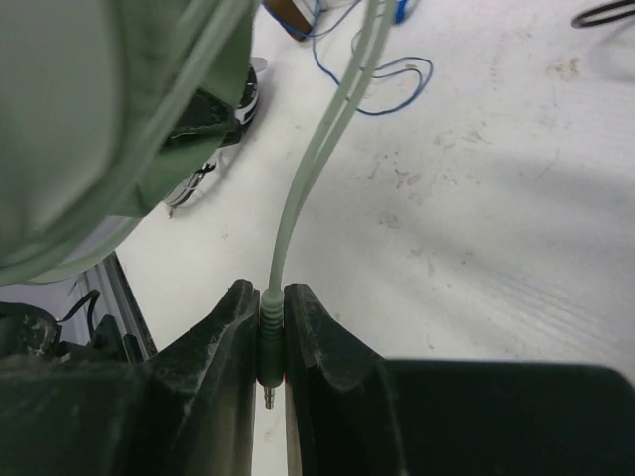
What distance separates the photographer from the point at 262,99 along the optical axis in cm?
51.1

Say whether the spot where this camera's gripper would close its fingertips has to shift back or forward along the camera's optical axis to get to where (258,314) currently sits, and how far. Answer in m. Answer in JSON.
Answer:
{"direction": "back", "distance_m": 0.030}

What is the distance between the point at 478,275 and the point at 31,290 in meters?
0.692

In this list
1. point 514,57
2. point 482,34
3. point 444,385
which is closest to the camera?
point 444,385

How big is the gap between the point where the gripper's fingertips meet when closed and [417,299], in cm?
13.4

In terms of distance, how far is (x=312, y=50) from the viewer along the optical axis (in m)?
0.479

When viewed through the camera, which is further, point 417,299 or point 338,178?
point 338,178

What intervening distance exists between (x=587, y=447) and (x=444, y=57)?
13.57 inches

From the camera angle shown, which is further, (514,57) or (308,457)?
(514,57)

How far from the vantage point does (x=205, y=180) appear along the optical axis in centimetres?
52.4

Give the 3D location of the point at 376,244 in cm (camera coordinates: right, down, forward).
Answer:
(3.9, 0.4, 29.9)

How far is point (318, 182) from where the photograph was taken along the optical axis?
0.370 m

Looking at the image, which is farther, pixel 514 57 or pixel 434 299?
pixel 514 57

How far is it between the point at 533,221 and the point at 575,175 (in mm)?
31

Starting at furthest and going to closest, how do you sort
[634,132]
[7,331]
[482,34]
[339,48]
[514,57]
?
[339,48]
[7,331]
[482,34]
[514,57]
[634,132]

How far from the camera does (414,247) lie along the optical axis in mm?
277

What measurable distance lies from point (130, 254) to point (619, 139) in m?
0.562

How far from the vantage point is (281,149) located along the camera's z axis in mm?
435

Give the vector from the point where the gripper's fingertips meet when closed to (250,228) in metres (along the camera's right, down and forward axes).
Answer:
(-0.049, -0.027, 0.263)

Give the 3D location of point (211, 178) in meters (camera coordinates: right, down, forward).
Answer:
(-0.129, -0.073, 0.516)

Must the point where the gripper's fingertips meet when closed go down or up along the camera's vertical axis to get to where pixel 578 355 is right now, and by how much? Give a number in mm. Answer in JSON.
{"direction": "down", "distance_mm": 33}

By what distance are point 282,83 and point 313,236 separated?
0.765 ft

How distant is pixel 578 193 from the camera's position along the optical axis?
0.225 m

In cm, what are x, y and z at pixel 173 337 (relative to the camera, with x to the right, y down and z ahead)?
(-14.7, 10.1, 42.5)

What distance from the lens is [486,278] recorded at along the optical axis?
0.778 feet

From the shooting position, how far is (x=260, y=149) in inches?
18.34

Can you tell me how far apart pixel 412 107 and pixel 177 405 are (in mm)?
322
